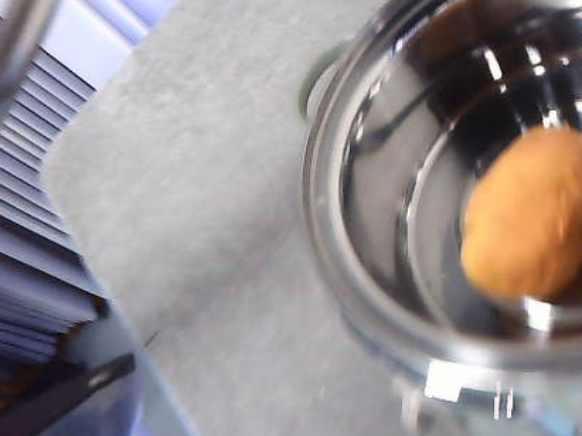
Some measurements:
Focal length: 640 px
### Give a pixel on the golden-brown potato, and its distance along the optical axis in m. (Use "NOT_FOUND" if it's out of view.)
column 534, row 211, 0.286 meters

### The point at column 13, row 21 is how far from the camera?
~0.270 meters

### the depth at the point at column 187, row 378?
~0.492 meters

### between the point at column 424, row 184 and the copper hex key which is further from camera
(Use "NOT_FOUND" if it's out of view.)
NOT_FOUND

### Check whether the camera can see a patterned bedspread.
no

